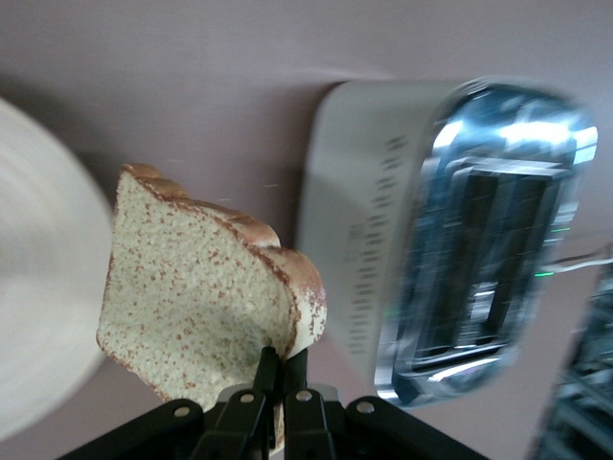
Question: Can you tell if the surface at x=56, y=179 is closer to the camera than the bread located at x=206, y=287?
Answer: nope

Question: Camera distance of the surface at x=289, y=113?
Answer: about 35.0cm

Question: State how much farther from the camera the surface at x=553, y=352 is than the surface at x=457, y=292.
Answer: about 45.9cm

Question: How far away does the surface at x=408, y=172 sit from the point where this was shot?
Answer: about 22.5cm

